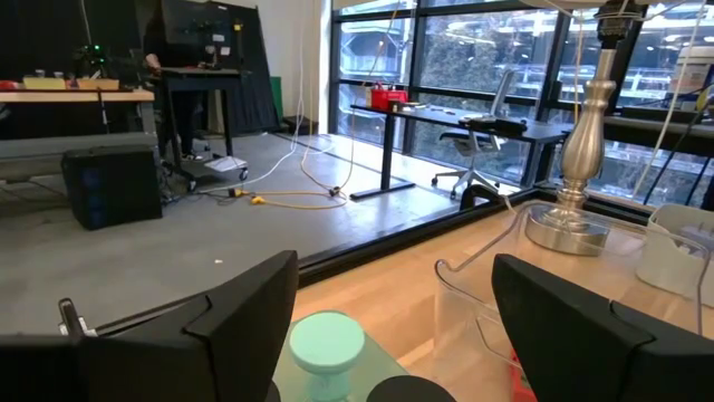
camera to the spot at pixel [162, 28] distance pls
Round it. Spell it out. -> two hundred seventy-two centimetres
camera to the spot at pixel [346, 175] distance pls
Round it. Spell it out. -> three hundred seventy-two centimetres
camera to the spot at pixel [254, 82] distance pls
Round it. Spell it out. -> four hundred ninety-three centimetres
